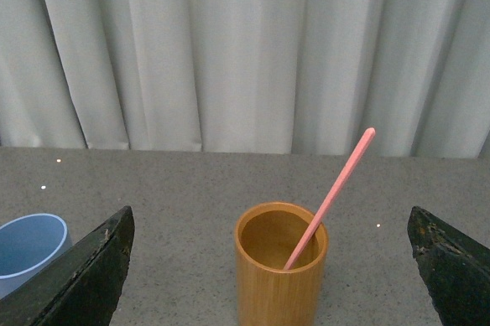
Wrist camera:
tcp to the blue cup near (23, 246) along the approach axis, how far 173 millimeters
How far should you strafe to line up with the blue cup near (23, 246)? left: 238 millimeters
